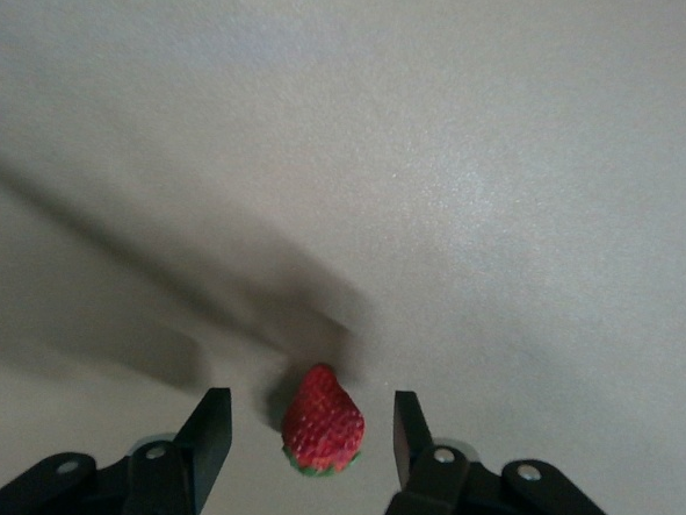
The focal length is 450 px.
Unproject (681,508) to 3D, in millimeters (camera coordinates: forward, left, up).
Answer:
(228, -172, -127)

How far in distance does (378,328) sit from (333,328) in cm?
1.8

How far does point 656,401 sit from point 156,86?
0.24 m

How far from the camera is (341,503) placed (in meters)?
0.20

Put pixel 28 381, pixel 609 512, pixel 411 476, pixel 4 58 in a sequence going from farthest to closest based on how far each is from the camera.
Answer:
pixel 609 512 → pixel 28 381 → pixel 4 58 → pixel 411 476

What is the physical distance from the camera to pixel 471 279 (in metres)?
0.17

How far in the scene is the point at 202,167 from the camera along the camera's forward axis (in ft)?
0.48

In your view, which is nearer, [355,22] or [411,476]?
[411,476]

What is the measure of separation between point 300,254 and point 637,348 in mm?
151

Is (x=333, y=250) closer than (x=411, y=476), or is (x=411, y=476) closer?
(x=411, y=476)

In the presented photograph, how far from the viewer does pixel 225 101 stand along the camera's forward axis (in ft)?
0.46

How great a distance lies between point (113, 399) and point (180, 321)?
0.137 ft

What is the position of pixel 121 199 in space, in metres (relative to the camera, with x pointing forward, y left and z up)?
(0.146, 0.072, 0.019)

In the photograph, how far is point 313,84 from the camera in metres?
0.14

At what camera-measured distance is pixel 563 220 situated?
0.554 ft

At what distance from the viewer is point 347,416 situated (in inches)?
5.99

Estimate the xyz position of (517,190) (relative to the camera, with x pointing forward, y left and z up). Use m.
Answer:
(0.163, -0.063, 0.024)

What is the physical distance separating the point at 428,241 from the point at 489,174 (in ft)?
0.10

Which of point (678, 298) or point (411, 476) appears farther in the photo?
point (678, 298)

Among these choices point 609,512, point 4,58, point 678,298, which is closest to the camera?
point 4,58

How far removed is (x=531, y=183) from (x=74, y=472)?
16.2 cm

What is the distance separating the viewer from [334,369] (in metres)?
0.18

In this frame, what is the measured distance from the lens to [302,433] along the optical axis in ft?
0.49
